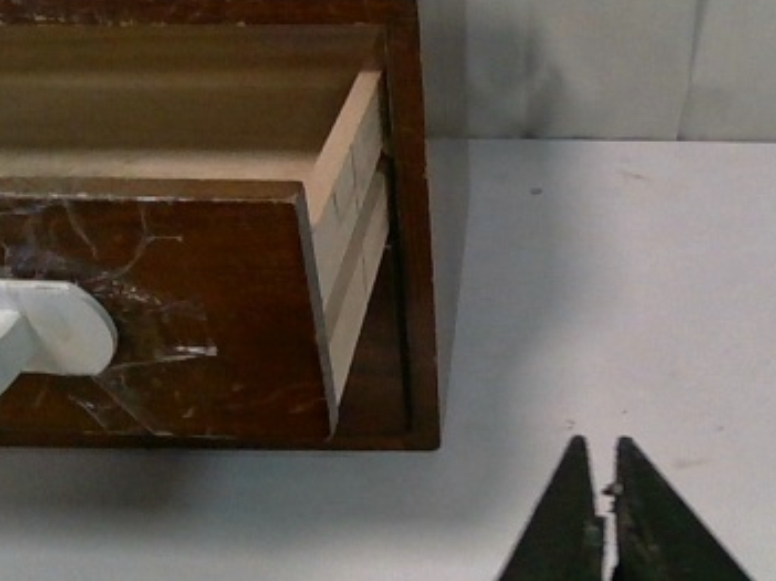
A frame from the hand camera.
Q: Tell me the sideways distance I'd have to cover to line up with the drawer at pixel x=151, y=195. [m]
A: left 0.091 meters
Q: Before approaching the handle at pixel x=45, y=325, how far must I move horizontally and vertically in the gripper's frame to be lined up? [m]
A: left 0.124 meters, down 0.054 meters
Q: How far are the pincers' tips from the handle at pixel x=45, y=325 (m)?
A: 0.171 meters
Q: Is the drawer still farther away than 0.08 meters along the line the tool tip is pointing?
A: yes
